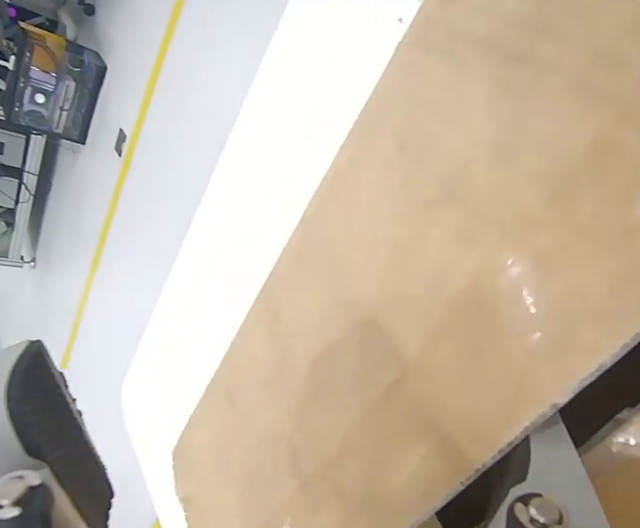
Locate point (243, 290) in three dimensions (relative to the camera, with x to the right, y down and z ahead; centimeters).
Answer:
(-8.0, 2.7, 48.3)

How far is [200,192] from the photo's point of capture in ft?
5.74

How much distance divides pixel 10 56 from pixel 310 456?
3.35 m

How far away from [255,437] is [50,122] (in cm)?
295.7

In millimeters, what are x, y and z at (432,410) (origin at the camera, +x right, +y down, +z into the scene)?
(31, 39, 120)

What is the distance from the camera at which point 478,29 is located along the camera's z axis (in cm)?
14.8

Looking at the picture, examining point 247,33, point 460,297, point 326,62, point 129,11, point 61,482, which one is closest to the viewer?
point 61,482

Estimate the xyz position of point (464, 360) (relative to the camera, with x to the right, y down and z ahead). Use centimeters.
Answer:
(3.6, 2.4, 11.5)

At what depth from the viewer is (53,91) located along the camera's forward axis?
100.14 inches

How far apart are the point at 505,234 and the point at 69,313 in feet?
9.93

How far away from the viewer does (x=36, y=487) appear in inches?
3.08

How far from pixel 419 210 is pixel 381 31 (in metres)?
0.30

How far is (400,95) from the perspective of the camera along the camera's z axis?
0.17 meters

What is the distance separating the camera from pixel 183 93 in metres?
1.93

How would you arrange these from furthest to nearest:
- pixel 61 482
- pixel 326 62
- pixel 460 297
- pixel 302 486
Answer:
pixel 326 62, pixel 302 486, pixel 460 297, pixel 61 482

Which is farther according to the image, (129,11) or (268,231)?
(129,11)

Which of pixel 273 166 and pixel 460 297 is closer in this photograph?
pixel 460 297

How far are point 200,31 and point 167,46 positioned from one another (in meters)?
0.28

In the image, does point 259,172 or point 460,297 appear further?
point 259,172

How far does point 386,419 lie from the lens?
13.4 centimetres

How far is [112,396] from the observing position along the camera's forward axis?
2146 mm

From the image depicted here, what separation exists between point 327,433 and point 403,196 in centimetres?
8.2

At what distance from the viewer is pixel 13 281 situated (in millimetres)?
3694
